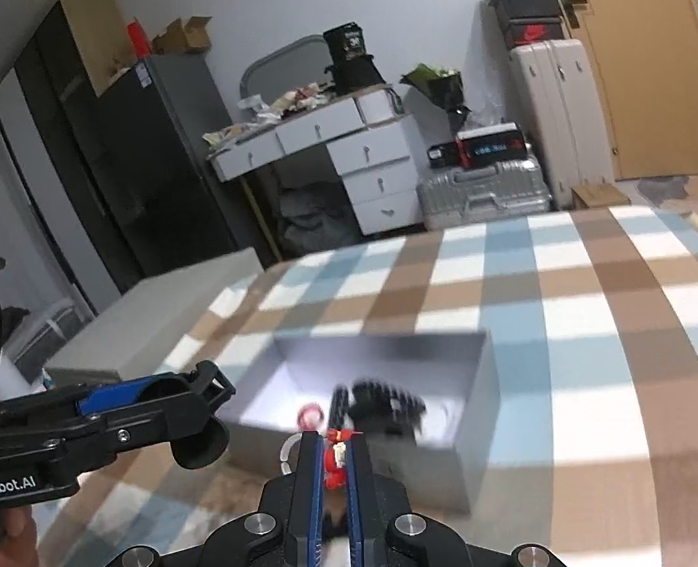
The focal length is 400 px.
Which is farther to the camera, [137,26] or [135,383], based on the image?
[137,26]

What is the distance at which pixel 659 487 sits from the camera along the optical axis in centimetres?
15.2

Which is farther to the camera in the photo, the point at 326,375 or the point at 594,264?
the point at 594,264

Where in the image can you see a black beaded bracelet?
(382,403)

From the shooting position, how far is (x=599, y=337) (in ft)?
0.924

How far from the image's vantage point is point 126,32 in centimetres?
203.8

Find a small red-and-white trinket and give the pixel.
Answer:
(337,458)

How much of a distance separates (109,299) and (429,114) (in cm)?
268.0

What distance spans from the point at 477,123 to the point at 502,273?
140.0cm

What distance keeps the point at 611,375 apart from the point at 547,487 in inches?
4.22

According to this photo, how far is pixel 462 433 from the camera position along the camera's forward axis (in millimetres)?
176

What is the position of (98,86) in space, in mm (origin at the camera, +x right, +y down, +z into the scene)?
(-1497, -1282, 1889)

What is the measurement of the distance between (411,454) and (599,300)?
0.844 ft

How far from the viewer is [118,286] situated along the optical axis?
270.8cm

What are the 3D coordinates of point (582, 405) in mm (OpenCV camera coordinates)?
(162, 78, 230)

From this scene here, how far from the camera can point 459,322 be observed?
1.229 feet

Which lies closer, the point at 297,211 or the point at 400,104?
the point at 400,104

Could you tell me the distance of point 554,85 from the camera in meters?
1.235

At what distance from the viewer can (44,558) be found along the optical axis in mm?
235
